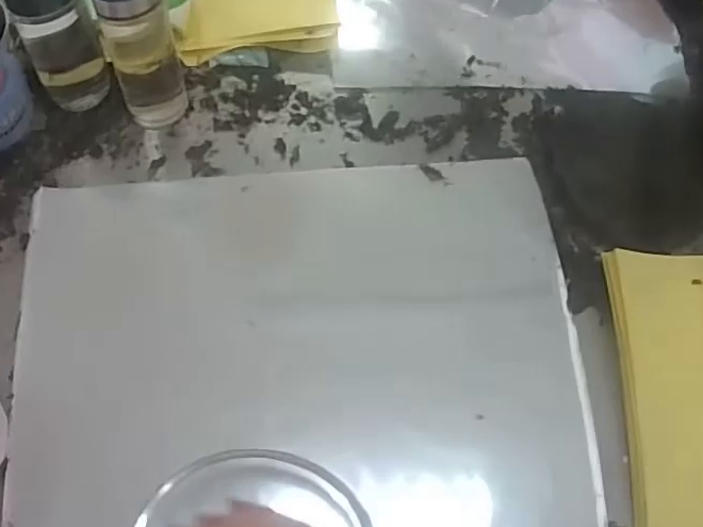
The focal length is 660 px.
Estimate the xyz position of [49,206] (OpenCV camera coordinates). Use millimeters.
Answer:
(-298, -58, 599)

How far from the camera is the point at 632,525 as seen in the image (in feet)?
1.653

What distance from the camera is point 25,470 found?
0.472 metres

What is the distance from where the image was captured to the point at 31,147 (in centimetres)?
63.7

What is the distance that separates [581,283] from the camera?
611 millimetres

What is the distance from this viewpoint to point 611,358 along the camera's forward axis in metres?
0.578

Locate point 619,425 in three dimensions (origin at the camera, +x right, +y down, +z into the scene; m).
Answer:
(0.252, 0.141, 0.549)

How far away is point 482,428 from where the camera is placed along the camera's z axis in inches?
20.78

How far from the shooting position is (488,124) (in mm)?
702

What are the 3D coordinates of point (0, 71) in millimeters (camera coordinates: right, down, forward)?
(-336, -194, 555)

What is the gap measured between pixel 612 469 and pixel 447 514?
0.163 meters

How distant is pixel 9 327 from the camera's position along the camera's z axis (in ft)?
1.756

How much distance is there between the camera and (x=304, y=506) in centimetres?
47.9
